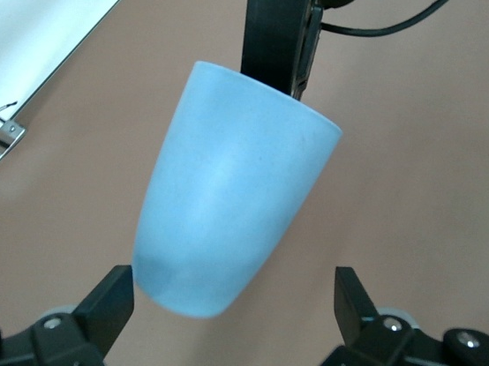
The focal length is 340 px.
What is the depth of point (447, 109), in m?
0.688
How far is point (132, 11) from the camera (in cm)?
70.7
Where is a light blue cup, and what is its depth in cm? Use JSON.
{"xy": [245, 152], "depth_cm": 15.9}
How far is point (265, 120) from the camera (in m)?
0.156
